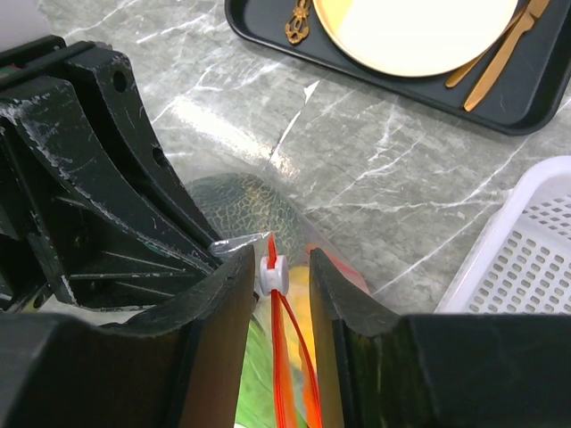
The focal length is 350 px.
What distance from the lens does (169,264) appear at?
0.491ft

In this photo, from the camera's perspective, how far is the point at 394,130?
0.364 meters

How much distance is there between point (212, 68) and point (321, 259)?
0.318m

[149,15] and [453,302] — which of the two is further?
[149,15]

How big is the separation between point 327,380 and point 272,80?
13.58 inches

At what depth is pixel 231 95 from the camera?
1.230ft

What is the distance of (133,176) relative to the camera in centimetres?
13.7

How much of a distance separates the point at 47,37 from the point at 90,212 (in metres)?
0.065

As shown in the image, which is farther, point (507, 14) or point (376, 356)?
point (507, 14)

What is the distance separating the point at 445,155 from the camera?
1.184 ft

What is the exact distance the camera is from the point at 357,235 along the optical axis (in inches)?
14.40

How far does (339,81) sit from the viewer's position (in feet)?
1.208

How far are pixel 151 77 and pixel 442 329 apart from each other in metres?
0.417

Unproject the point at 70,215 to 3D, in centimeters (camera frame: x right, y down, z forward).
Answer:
(-8.4, 0.1, 13.2)

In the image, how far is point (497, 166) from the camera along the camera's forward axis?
0.357 metres

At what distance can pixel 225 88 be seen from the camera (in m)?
0.375

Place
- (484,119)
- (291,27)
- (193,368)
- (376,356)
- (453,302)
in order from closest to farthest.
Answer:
(376,356) < (193,368) < (453,302) < (484,119) < (291,27)

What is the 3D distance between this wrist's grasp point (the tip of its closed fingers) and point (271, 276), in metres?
0.011

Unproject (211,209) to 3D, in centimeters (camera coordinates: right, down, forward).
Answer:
(-5.5, -0.2, 24.2)

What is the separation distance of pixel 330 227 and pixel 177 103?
212mm

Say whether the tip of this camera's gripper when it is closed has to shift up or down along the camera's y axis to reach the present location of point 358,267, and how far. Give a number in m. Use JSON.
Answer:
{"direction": "down", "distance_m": 0.040}

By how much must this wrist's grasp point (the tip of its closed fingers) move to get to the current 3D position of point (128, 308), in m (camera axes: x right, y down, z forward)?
(-0.069, 0.026, 0.010)

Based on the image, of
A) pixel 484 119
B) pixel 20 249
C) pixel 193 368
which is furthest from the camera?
pixel 484 119

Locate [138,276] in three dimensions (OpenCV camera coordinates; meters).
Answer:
(-0.065, 0.028, 0.149)

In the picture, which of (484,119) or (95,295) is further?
(484,119)

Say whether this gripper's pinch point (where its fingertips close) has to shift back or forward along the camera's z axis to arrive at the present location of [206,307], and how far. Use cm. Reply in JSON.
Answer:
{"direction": "back", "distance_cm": 6.5}

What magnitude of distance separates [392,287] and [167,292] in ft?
0.857
